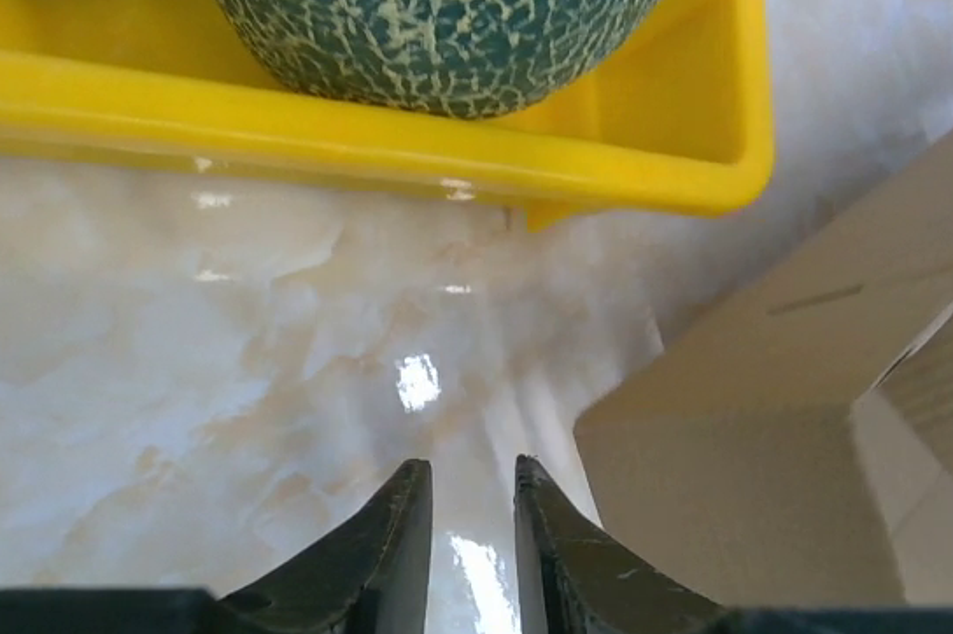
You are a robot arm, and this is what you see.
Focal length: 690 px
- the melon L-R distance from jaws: 0.5 cm to the left
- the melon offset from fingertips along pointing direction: 4.6 cm
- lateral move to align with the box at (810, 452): 6.8 cm to the right
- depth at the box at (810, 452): 13.6 cm
